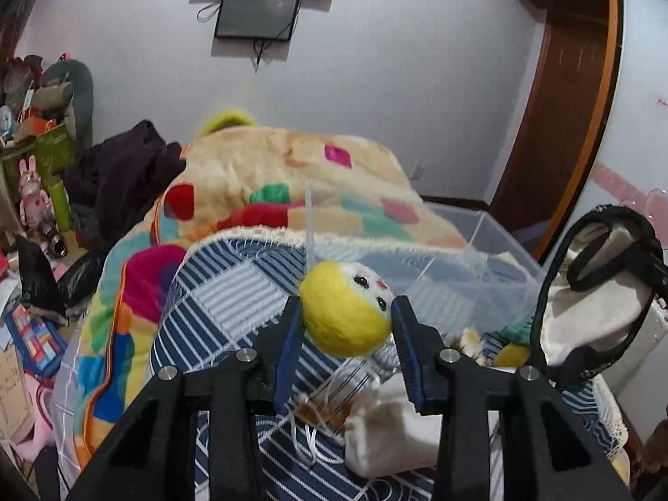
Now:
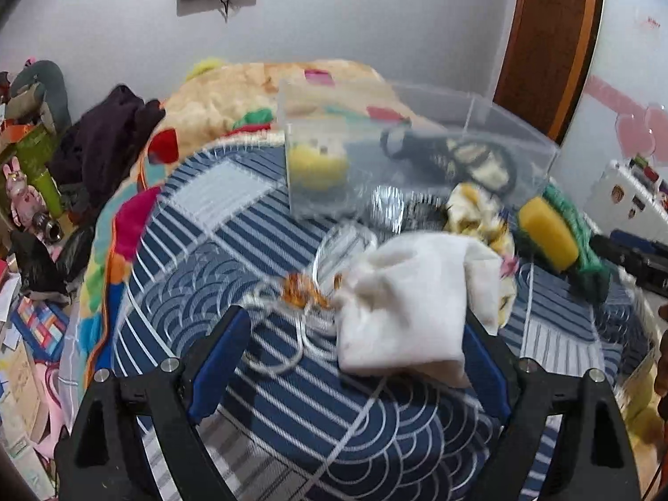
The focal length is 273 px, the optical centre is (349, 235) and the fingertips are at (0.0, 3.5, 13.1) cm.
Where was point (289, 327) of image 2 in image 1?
[302, 438]
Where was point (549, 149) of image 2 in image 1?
[527, 284]
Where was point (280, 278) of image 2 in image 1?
[294, 395]
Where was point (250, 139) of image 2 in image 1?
[270, 233]
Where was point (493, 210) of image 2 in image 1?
[480, 349]
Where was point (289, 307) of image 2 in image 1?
[303, 421]
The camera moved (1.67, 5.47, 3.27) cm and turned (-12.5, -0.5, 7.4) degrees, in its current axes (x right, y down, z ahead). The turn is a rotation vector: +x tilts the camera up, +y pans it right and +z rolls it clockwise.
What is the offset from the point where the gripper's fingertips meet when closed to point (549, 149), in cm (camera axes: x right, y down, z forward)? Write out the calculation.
In image 1: (527, 284)
Lens distortion: too large to triangulate
Depth ~ 19.6 cm
Right of the camera ~ 18.7 cm
Down from the camera ~ -8.1 cm
Offset = (right, down, depth) - fingertips = (18.7, -8.1, 19.6) - (0.0, 3.5, 13.1) = (18.7, -11.6, 6.5) cm
Between the fingers? no
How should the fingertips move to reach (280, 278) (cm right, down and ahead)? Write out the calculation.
In image 1: (294, 395)
Lens distortion: too large to triangulate
Depth ~ 15.9 cm
Right of the camera ~ -4.2 cm
Down from the camera ~ 2.6 cm
Offset = (right, down, depth) - fingertips = (-4.2, 2.6, 15.9) - (0.0, 3.5, 13.1) = (-4.2, -0.9, 2.8) cm
Between the fingers? no
